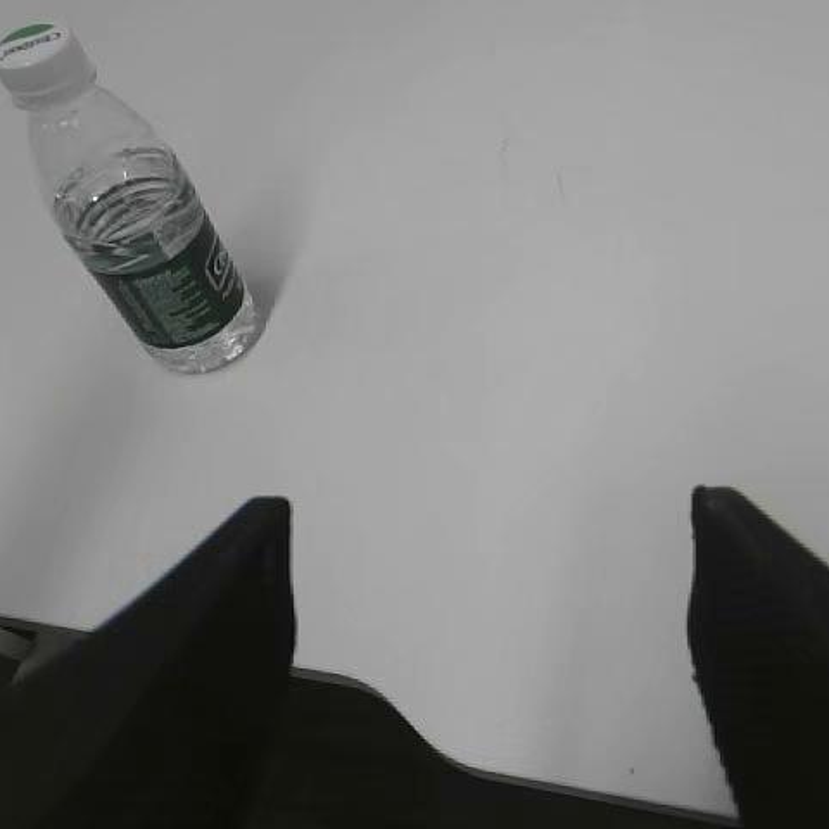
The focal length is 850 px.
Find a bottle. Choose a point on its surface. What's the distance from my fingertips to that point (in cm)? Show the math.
Where the fingertips would meet: at (491, 560), depth ~ 12.1 cm
Bottle: at (147, 244), depth ~ 34.8 cm
Forward = object depth - fingertip depth = 34.8 - 12.1 = 22.7 cm
Right of the fingertips ~ -14.2 cm
Down from the fingertips ~ -8.2 cm
Straight-line distance = sqrt(forward**2 + right**2 + down**2) = sqrt(22.7**2 + (-14.2)**2 + (-8.2)**2) = 28.0 cm
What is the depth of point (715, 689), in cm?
10.8
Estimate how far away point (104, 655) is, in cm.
8.0
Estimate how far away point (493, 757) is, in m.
0.311
